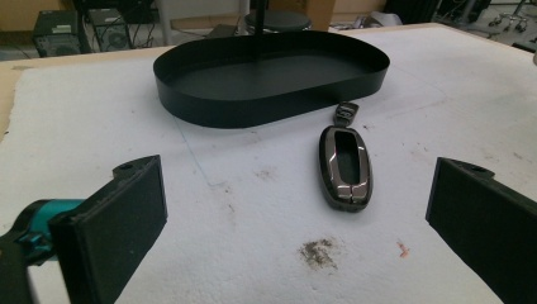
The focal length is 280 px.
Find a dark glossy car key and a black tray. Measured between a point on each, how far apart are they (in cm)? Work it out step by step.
Dark glossy car key: at (343, 157), depth ≈ 22.2 cm
Black tray: at (243, 81), depth ≈ 33.6 cm
Offset across the image ≈ 12.8 cm
Depth offset = 33.6 − 22.2 = 11.4 cm
Total distance = √(offset across the image² + depth offset²) = √(12.8² + 11.4²) = 17.1 cm
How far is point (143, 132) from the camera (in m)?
0.246
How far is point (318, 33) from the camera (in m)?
0.415
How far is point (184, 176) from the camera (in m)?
0.209
